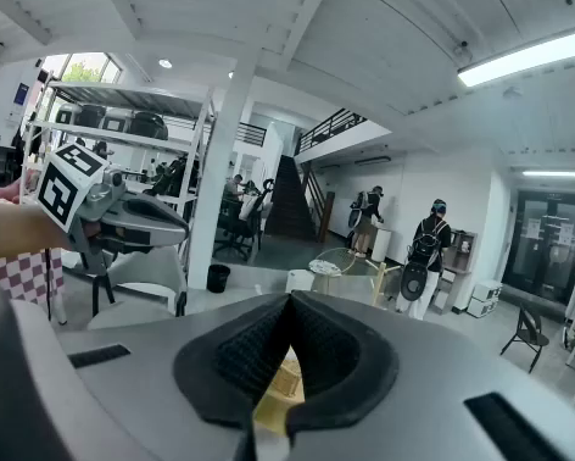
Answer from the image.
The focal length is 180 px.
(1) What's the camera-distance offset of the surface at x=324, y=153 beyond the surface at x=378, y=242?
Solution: 3.5 ft
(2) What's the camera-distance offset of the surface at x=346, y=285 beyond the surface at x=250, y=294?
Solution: 1.7 ft
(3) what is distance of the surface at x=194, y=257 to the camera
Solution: 6.4 ft
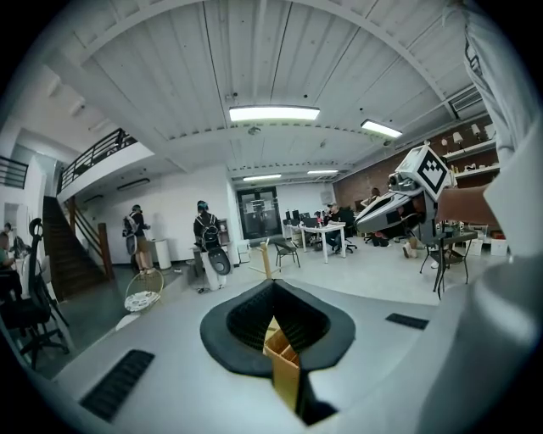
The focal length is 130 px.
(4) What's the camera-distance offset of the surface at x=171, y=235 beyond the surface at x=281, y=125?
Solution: 2.4 ft
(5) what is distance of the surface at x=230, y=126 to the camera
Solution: 6.5 ft
